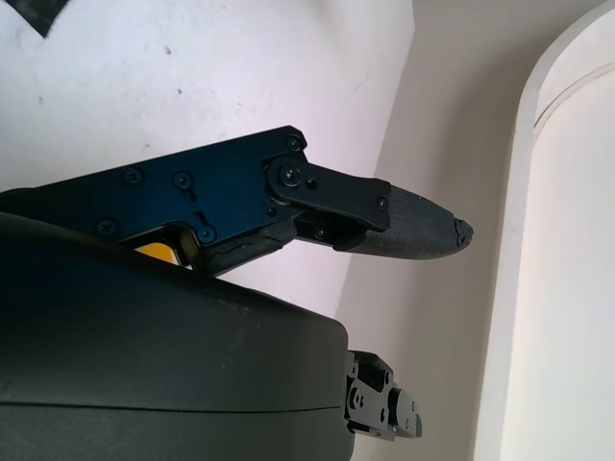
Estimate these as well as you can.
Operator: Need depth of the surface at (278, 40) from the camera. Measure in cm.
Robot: Estimated at 36 centimeters.
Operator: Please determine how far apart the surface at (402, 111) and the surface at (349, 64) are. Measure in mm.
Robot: About 351 millimeters, straight-line.
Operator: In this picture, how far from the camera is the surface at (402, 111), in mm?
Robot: 866 millimeters from the camera.
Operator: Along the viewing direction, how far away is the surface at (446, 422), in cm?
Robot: The depth is 73 centimeters.
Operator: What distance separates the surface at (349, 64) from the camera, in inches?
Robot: Looks like 22 inches.
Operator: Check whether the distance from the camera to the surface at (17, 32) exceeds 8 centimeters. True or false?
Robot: true
